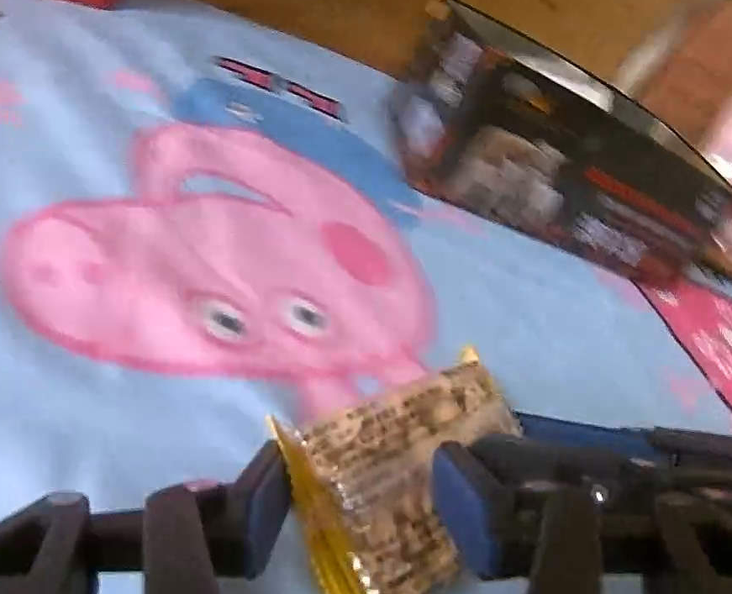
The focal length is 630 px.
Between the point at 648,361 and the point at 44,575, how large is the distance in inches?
11.61

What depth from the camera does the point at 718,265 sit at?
0.471 metres

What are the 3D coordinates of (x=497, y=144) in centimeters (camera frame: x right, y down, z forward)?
(6.4, -7.5, 29.6)

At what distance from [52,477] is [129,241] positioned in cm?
8.8

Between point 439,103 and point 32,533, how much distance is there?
27.6 centimetres

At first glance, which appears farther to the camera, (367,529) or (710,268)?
(710,268)

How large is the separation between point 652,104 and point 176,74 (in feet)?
1.403

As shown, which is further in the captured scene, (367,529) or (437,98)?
(437,98)

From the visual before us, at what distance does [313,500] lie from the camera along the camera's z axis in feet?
0.456

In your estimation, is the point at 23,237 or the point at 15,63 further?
the point at 15,63

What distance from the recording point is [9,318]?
5.94 inches

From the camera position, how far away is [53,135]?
21.1cm

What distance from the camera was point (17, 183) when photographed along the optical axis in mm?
186

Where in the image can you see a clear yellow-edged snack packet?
(388,491)

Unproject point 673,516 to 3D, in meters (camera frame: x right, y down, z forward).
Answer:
(0.048, 0.034, 0.084)

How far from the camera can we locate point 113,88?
9.97 inches

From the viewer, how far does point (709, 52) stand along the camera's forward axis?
1.559 ft

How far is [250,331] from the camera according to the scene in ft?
0.625
